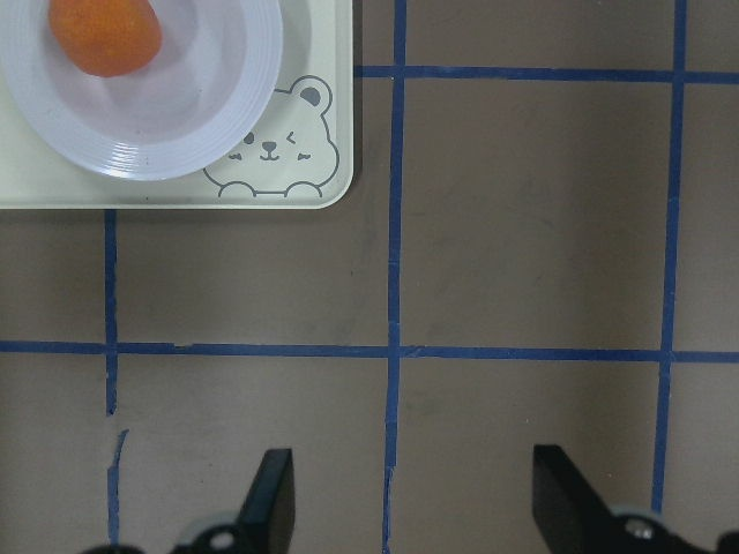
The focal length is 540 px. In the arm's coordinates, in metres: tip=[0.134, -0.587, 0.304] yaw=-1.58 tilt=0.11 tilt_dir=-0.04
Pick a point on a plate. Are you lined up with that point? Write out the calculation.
Plate: at (159, 121)
Where the gripper would land: (386, 343)
Error right in the image ≈ -0.187 m
Error up in the image ≈ 0.192 m
Image right, in the arm's axes = (cos(yaw), sin(yaw)) = (cos(-1.58), sin(-1.58)) = (-0.009, -1.000)
Image up, in the arm's axes = (-sin(yaw), cos(yaw)) = (1.000, -0.009)
Move = error right · image right + error up · image up = -0.187 · (-0.009, -1.000) + 0.192 · (1.000, -0.009) = (0.194, 0.185) m
New position = tip + move = (0.134, -0.587) + (0.194, 0.185) = (0.328, -0.402) m
Length of the move = √(0.194² + 0.185²) = 0.268 m
Lined up (within 0.02 m)? 0.268 ≥ 0.02, so no
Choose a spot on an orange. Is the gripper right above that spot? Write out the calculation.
Orange: at (111, 37)
Where the gripper would land: (386, 343)
Error right in the image ≈ -0.195 m
Error up in the image ≈ 0.234 m
Image right, in the arm's axes = (cos(yaw), sin(yaw)) = (cos(-1.58), sin(-1.58)) = (-0.009, -1.000)
Image up, in the arm's axes = (-sin(yaw), cos(yaw)) = (1.000, -0.009)
Move = error right · image right + error up · image up = -0.195 · (-0.009, -1.000) + 0.234 · (1.000, -0.009) = (0.236, 0.193) m
New position = tip + move = (0.134, -0.587) + (0.236, 0.193) = (0.370, -0.394) m
Length of the move = √(0.236² + 0.193²) = 0.305 m
Lined up (within 0.02 m)? 0.305 ≥ 0.02, so no
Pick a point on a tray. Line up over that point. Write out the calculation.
Tray: at (296, 158)
Where the gripper would land: (386, 343)
Error right in the image ≈ -0.073 m
Error up in the image ≈ 0.159 m
Image right, in the arm's axes = (cos(yaw), sin(yaw)) = (cos(-1.58), sin(-1.58)) = (-0.009, -1.000)
Image up, in the arm's axes = (-sin(yaw), cos(yaw)) = (1.000, -0.009)
Move = error right · image right + error up · image up = -0.073 · (-0.009, -1.000) + 0.159 · (1.000, -0.009) = (0.160, 0.072) m
New position = tip + move = (0.134, -0.587) + (0.160, 0.072) = (0.294, -0.515) m
Length of the move = √(0.160² + 0.072²) = 0.175 m
Lined up to begin with (within 0.02 m)? 0.175 ≥ 0.02, so no
